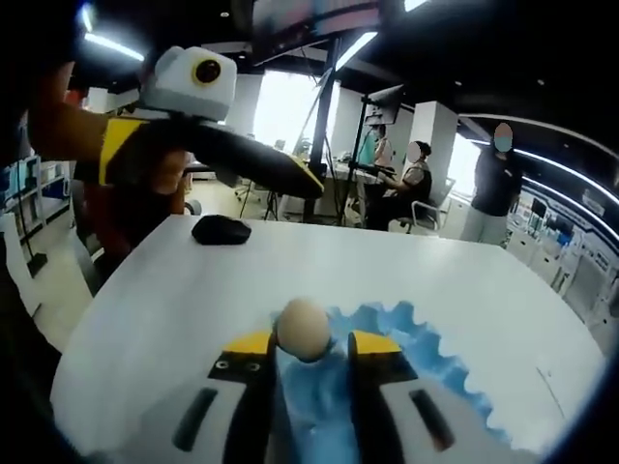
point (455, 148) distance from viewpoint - 389.6 cm.
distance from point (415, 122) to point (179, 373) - 484.3 cm.
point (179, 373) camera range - 10.4 cm.
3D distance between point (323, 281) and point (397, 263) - 15.7 cm.
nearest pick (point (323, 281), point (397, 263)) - Point (323, 281).
